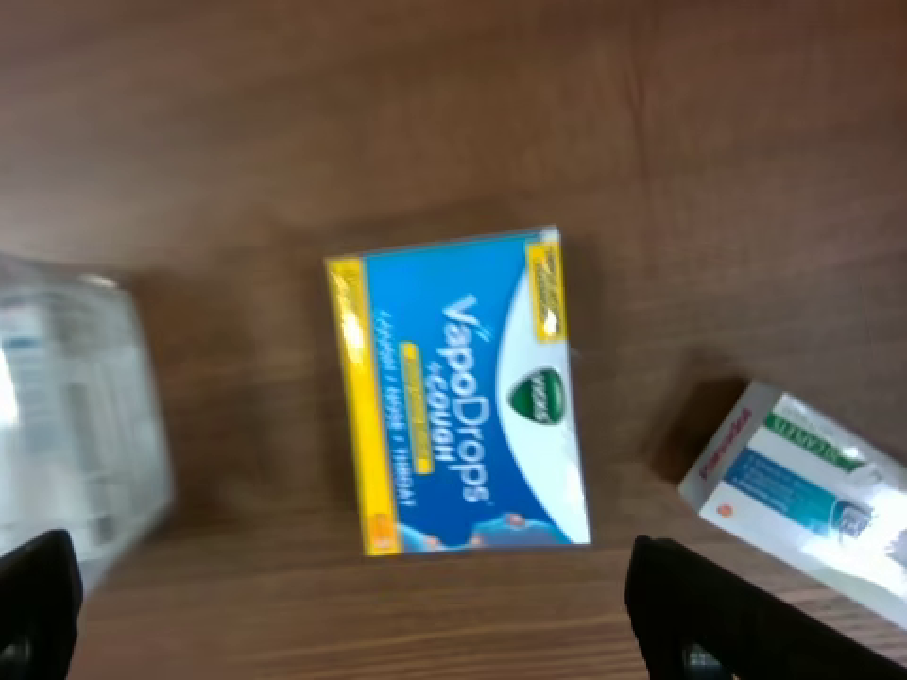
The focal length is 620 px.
Exercise: find the lateral displacement from the fingertips to the blue-and-yellow lozenge carton at column 452, row 314. 0.03 meters to the right
Could you work out how far sideways the hand has to go to line up with the white box at column 792, row 484? 0.14 meters to the right
How far must I push the gripper forward so the fingertips line up with the blue-and-yellow lozenge carton at column 452, row 314? 0.13 meters
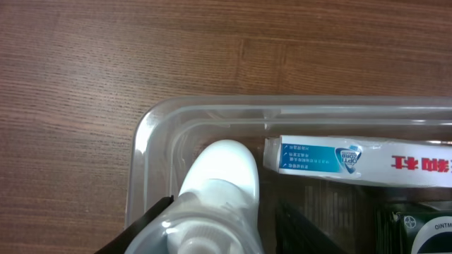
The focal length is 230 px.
Exercise: find the lateral displacement from the fingertips to the container at column 187, row 122. 0.03 meters to the left
How far must I push the gripper forward so the fingertips line up with the container at column 187, row 122? 0.10 meters
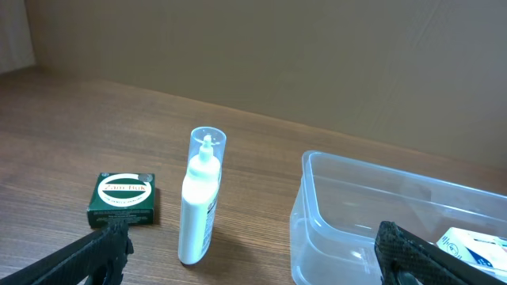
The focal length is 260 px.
Exercise: find the lateral displacement from the fingertips to the bottle at column 201, row 181. 0.04 meters to the left
How far must I push the gripper forward so the fingertips line up with the dark green box at column 122, row 201? 0.15 meters
